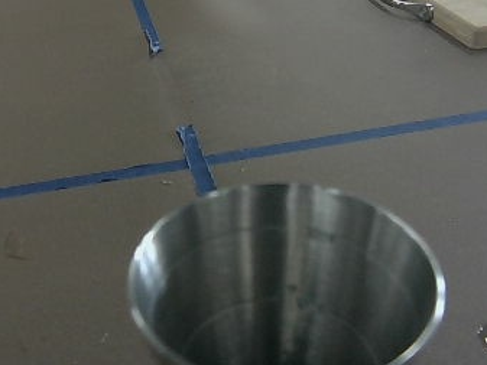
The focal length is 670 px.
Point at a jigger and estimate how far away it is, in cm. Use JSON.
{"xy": [283, 297], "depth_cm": 19.1}
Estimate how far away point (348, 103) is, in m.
0.408
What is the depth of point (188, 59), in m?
0.480
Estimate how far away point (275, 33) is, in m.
0.515
